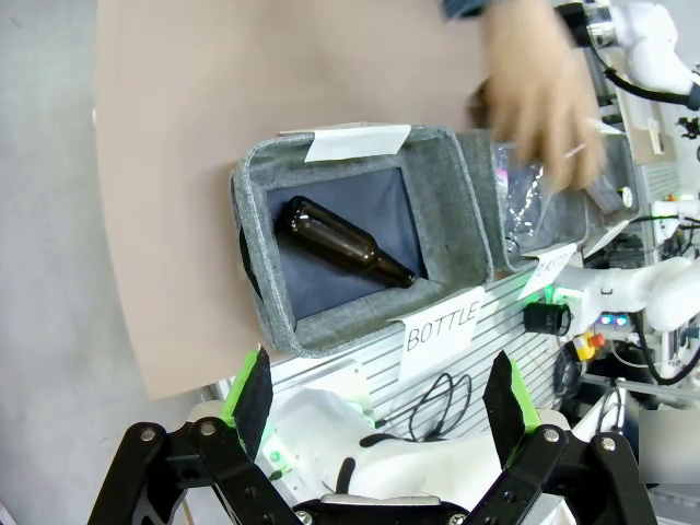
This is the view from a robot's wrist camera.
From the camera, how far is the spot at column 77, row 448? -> 98.8 centimeters.
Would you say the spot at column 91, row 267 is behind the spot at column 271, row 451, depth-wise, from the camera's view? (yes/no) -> Yes.
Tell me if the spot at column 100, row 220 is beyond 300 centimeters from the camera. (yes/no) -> No.
